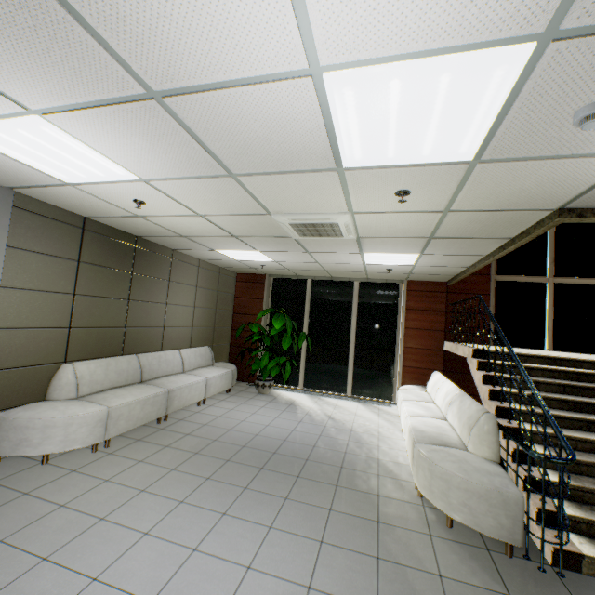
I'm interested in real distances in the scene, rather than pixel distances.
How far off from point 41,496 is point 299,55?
175 inches

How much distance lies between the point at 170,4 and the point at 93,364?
487 cm

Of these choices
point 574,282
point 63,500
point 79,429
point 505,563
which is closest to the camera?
point 505,563

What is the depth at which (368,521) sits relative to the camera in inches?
121

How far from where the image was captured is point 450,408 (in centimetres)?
461

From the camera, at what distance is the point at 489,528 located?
9.14 feet

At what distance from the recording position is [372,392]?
8.12m

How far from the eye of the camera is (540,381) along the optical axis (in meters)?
4.48

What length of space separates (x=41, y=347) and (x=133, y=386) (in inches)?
60.2

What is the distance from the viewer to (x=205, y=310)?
25.6 ft

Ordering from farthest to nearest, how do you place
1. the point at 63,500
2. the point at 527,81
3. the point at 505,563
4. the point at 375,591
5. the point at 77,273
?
the point at 77,273 → the point at 63,500 → the point at 505,563 → the point at 375,591 → the point at 527,81

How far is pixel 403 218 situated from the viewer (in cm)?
347

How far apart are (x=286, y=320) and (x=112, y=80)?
20.2 ft

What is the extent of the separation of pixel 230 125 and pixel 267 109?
1.10ft

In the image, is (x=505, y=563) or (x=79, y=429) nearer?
(x=505, y=563)

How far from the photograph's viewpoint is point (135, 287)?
217 inches

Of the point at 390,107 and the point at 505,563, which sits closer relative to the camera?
the point at 390,107

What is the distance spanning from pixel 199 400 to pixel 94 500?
3.20m

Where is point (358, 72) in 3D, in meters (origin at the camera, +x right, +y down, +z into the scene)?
(0.31, -1.14, 1.51)

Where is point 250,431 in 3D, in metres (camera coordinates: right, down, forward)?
(-0.82, 2.34, 5.17)

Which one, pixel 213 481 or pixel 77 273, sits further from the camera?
pixel 77 273

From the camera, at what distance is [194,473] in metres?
3.70

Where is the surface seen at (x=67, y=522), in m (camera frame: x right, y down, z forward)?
(-2.10, 2.05, 2.71)
